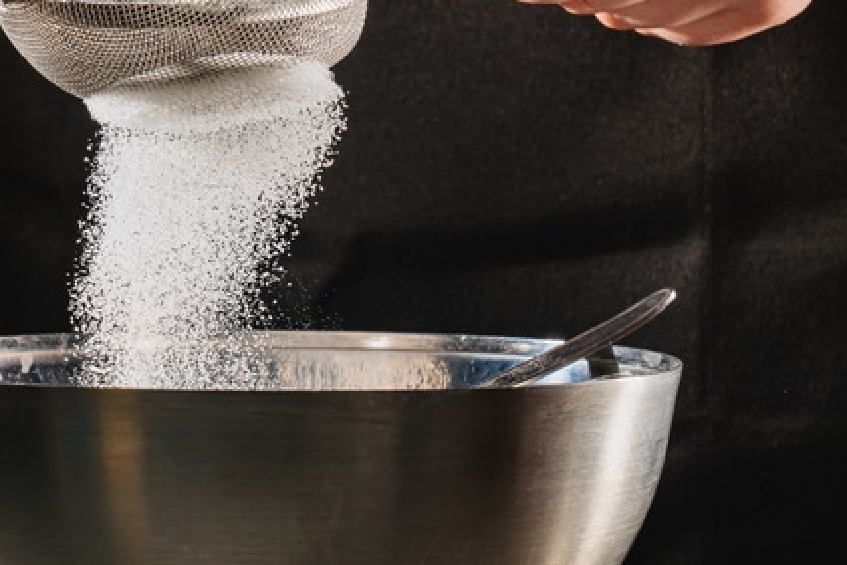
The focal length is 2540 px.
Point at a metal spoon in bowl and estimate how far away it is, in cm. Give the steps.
Pixel: (582, 343)
Edge pixels: (471, 385), (673, 298)
Span in pixels = sqrt((673 - 471)^2 + (385 - 298)^2) = 220 px
Real span ≈ 6.4 cm
Depth = focal length * real span / span in pixels = 2540 * 6.4 / 220 = 73.9 cm
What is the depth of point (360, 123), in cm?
103.5
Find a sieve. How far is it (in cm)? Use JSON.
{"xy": [185, 8], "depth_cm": 81.8}
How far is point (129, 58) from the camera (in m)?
0.83
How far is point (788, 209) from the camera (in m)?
1.01
